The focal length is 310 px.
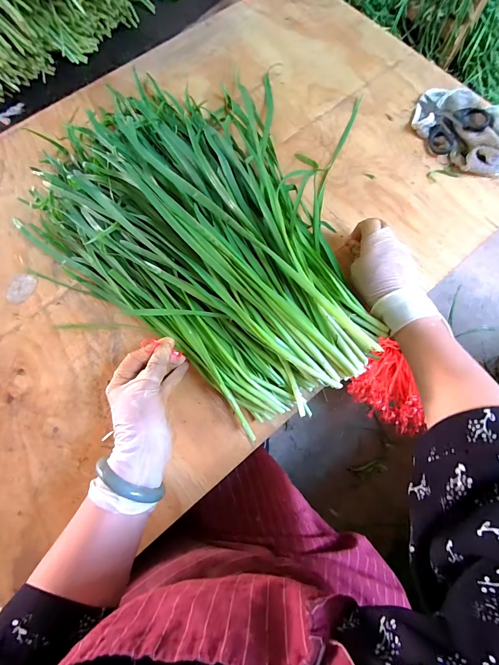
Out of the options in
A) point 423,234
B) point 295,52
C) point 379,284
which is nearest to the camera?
point 379,284

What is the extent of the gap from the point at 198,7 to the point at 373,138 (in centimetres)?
49.2

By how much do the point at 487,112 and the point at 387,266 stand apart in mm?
319

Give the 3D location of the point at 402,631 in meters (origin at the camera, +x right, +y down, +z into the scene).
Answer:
(0.084, 0.163, 0.168)

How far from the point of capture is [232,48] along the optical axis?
54.5 centimetres

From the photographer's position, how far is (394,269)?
1.113 ft

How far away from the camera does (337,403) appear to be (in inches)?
34.25

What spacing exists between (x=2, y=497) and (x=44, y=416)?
9.0 centimetres

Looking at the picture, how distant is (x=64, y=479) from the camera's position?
0.340 metres

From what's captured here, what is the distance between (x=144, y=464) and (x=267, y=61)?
2.129ft

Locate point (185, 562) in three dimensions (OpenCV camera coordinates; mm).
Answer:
(-65, 235, 314)

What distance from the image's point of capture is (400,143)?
474mm

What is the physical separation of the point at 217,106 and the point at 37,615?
637mm

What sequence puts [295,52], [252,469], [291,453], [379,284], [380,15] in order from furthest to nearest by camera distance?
1. [380,15]
2. [291,453]
3. [295,52]
4. [252,469]
5. [379,284]

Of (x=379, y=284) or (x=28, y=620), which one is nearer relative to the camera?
(x=28, y=620)

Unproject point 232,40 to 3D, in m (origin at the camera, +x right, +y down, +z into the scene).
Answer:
(-0.031, -0.523, 0.550)

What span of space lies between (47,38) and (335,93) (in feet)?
1.630

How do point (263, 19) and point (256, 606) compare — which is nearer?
point (256, 606)

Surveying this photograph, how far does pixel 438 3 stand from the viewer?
3.601ft

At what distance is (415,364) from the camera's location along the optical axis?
0.304m

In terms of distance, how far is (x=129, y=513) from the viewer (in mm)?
264

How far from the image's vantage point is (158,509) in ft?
1.065
